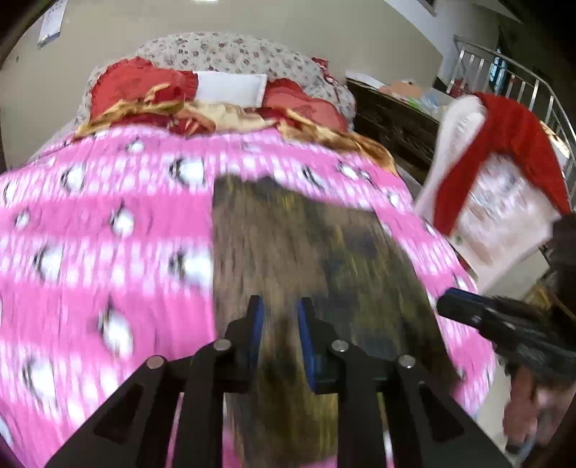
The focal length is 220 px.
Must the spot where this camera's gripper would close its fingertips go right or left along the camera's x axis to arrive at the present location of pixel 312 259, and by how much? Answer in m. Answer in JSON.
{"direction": "right", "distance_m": 0.031}

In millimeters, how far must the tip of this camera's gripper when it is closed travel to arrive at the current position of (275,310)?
32

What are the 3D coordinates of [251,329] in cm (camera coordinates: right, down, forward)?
(-1.2, 3.5, 8.8)

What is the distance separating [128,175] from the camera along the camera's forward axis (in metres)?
0.234

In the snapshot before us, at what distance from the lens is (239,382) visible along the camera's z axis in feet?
0.212

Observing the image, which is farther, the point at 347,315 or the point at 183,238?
the point at 183,238

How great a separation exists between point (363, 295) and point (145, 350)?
197 mm

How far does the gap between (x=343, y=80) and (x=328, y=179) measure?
133.3 centimetres

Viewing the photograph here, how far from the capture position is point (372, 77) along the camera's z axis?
1020 mm

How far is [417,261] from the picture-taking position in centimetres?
29.7

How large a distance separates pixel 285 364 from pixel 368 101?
142.8 centimetres

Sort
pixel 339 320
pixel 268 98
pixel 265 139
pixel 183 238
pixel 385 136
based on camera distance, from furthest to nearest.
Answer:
pixel 385 136
pixel 268 98
pixel 265 139
pixel 183 238
pixel 339 320

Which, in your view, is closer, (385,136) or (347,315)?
(347,315)

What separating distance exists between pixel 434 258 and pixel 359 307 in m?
0.279

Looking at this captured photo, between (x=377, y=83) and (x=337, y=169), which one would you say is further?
(x=377, y=83)

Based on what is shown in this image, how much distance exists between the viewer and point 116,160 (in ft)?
0.764

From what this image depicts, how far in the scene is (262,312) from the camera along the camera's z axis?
109 millimetres

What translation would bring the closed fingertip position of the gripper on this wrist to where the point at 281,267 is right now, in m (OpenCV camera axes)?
(0.002, -0.017, 0.052)

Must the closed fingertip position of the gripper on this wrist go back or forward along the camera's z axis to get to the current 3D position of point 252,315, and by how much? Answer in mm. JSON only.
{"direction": "back", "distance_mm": 33}

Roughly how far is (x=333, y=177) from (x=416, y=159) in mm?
871

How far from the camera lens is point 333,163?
1.281 feet

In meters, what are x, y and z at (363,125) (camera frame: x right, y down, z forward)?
(0.517, -0.736, 1.135)

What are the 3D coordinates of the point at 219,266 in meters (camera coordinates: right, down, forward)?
(-0.052, 0.018, 0.188)

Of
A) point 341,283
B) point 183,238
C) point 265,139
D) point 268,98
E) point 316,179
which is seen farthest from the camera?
point 268,98

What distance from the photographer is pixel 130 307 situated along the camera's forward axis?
0.516 ft

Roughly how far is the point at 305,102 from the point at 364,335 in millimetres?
949

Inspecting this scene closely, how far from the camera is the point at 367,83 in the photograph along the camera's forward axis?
3.406 feet
